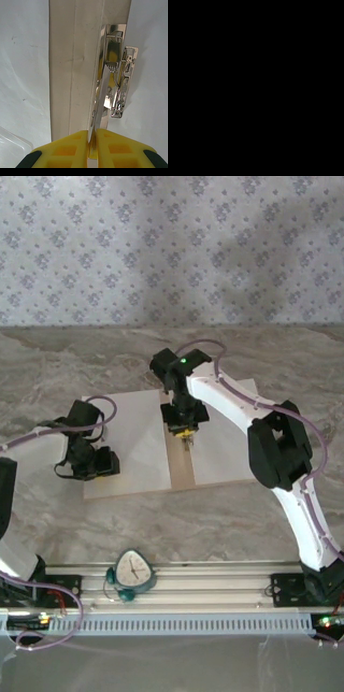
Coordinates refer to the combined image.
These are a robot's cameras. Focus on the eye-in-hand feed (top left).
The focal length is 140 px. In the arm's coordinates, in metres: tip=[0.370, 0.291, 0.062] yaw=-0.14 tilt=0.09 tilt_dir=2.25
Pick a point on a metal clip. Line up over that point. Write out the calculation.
Metal clip: at (118, 84)
Spot straight below the gripper: (92, 136)
Offset right in the picture: about 0.021 m
Offset up in the picture: about 0.024 m
Picture right, in the arm's axes = (cos(yaw), sin(yaw)) = (cos(-0.14), sin(-0.14)) = (0.990, -0.140)
Picture up, in the arm's axes = (-sin(yaw), cos(yaw)) = (0.140, 0.990)
Move = offset right * picture right + offset up * picture up = 0.021 * (0.990, -0.140) + 0.024 * (0.140, 0.990) = (0.024, 0.021) m
New position = tip + move = (0.370, 0.291) + (0.024, 0.021) = (0.394, 0.312) m
Length of the move = sqrt(0.024^2 + 0.021^2) = 0.032 m
Lined up to begin with (within 0.02 m)? 0.032 >= 0.02, so no
